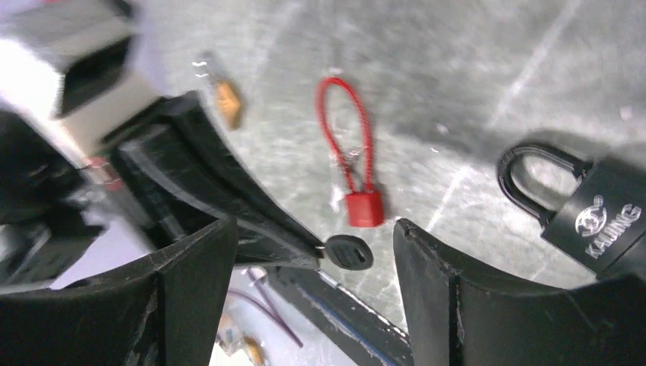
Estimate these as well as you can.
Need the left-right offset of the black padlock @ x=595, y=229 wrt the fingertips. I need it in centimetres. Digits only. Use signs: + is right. 13.4
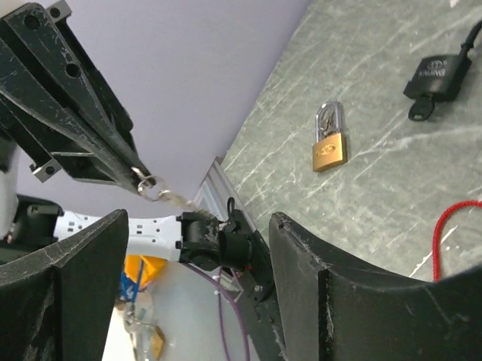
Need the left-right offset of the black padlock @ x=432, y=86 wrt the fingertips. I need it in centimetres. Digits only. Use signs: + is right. 25.5
